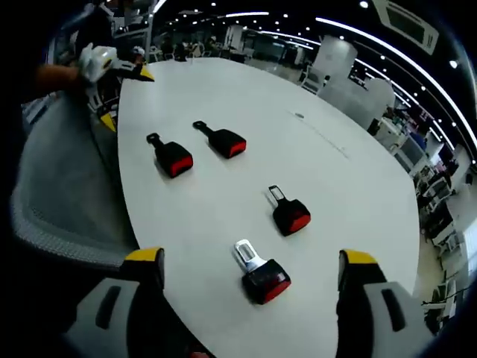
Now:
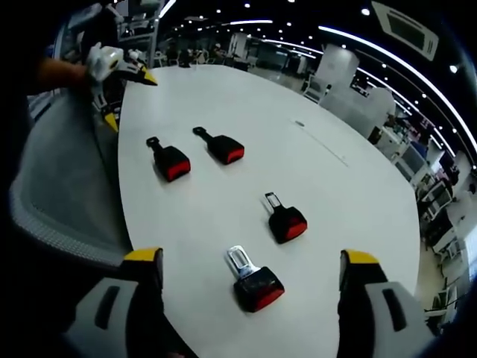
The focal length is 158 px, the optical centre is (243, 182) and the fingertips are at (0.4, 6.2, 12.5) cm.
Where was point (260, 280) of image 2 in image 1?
[268, 273]
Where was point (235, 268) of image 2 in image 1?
[243, 262]
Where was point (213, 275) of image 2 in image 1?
[220, 270]
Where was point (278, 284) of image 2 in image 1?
[285, 276]
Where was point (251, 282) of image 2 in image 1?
[259, 276]
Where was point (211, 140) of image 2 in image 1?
[212, 134]
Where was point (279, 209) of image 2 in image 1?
[282, 202]
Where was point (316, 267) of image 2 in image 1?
[320, 259]
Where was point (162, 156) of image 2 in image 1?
[164, 152]
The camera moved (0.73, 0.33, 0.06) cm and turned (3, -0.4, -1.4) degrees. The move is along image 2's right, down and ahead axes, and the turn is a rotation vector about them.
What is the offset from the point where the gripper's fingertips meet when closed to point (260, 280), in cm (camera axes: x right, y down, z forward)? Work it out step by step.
In image 1: (268, 273)
Lens distortion: too large to triangulate
Depth ≈ 15.4 cm
Right of the camera ≈ 1.9 cm
Down from the camera ≈ 11.1 cm
From the fingertips = (right, down, depth) - fingertips = (1.9, 11.1, 15.4) - (0.4, 6.2, 12.5) = (1.5, 4.9, 2.9) cm
Between the fingers? no
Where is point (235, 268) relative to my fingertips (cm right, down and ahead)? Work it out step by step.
In image 1: (243, 262)
Lens distortion: too large to triangulate
Depth ≈ 18.5 cm
Right of the camera ≈ -1.0 cm
Down from the camera ≈ 11.2 cm
From the fingertips = (right, down, depth) - fingertips = (-1.0, 11.2, 18.5) - (0.4, 6.2, 12.5) = (-1.4, 5.0, 6.0) cm
Between the fingers? no
